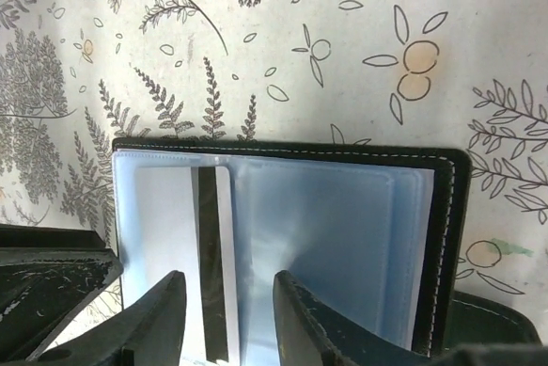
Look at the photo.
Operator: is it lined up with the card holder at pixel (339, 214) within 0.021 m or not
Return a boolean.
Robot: false
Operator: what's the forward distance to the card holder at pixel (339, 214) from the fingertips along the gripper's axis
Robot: 0.8 cm
